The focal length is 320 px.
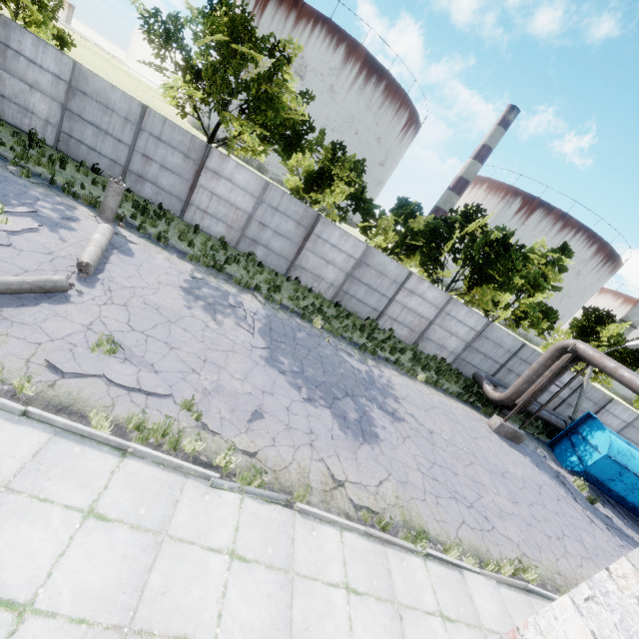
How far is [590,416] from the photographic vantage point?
52.9ft

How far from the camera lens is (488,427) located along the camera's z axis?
14898 millimetres

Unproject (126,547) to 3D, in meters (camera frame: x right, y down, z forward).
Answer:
(-2.44, 2.88, 4.04)

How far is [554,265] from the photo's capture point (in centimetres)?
2338

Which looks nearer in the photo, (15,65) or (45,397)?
(45,397)

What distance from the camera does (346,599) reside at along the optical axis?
498cm

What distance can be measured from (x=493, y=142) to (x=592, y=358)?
73361mm

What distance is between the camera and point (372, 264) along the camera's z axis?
17.0 meters

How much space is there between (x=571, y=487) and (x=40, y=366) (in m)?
19.2

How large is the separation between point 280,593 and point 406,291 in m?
15.3

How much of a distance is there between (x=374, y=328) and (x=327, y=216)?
9.27 metres

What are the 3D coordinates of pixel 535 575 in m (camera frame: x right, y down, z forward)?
(5.05, 5.98, 7.46)

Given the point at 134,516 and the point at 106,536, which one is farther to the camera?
the point at 134,516

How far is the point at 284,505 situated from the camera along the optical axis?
18.8ft

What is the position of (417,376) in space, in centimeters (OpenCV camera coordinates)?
(469, 274, 1525)

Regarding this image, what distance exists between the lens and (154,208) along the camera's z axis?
590 inches

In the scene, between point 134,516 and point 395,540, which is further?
point 395,540

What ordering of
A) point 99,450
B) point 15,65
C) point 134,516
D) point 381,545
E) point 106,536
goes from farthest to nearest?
1. point 15,65
2. point 381,545
3. point 99,450
4. point 134,516
5. point 106,536

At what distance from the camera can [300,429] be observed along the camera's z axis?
7664 millimetres

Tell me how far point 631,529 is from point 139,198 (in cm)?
2660

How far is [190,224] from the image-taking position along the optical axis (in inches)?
622

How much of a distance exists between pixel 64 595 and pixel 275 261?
47.9 ft

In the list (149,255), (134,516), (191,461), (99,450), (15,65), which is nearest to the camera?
(134,516)
